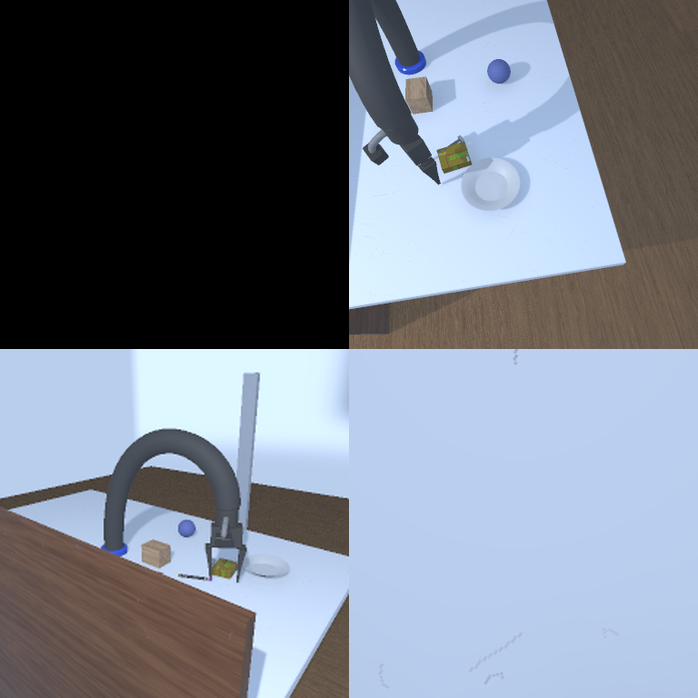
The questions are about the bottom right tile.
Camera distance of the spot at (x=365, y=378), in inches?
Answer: about 5.7 in
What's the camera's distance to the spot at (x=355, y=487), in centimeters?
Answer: about 14.8 cm
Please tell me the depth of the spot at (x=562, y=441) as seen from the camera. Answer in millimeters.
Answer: about 149 mm
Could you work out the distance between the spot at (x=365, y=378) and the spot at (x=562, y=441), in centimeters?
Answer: about 4.1 cm
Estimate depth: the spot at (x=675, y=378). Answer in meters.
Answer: about 0.149 m
